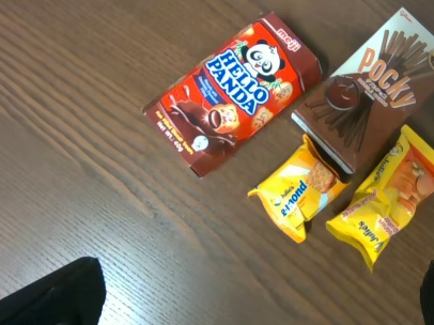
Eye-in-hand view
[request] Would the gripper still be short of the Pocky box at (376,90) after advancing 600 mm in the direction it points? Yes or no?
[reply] No.
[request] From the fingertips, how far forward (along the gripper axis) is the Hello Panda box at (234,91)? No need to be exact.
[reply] 209 mm.
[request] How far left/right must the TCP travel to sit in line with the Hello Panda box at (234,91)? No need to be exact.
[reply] Left: 21 mm.
